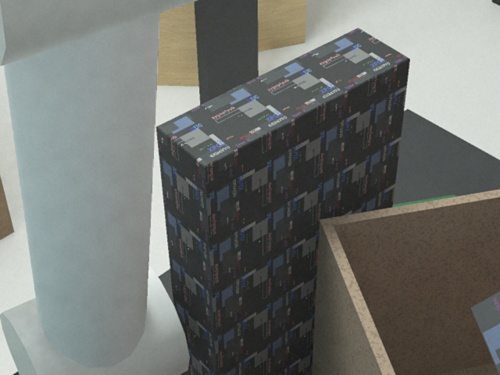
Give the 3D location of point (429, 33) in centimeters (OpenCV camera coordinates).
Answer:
(45.7, -39.1, 245.3)

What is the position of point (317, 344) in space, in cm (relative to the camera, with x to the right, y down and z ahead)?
(5.7, 13.2, 81.1)

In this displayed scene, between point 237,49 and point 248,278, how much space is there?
1.447 meters

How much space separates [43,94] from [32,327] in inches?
11.19

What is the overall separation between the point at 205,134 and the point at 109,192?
0.136m

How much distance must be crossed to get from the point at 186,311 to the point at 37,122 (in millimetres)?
320

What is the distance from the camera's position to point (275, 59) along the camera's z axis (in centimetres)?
237.7

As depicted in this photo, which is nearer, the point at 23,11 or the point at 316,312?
the point at 23,11

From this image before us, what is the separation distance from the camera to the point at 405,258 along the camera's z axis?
2.521 ft

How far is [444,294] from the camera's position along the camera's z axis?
81.0 cm

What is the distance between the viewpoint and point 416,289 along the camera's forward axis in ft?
2.616

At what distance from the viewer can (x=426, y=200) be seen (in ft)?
3.343

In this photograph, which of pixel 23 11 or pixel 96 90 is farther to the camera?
pixel 96 90

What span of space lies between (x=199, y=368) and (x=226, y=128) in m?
0.245

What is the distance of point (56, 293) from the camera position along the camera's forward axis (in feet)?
2.073

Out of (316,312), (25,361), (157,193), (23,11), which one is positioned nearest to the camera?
(23,11)

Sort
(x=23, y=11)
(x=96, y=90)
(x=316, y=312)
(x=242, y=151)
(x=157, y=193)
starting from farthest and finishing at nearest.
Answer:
1. (x=157, y=193)
2. (x=316, y=312)
3. (x=242, y=151)
4. (x=96, y=90)
5. (x=23, y=11)

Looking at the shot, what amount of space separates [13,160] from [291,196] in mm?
1488

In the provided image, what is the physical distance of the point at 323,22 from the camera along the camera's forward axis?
2.500 metres

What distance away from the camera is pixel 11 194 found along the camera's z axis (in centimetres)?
202.3

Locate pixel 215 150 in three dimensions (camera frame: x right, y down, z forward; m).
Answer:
(-0.023, -0.025, 0.650)

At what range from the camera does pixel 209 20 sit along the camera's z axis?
6.650ft

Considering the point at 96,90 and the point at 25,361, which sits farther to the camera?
the point at 25,361
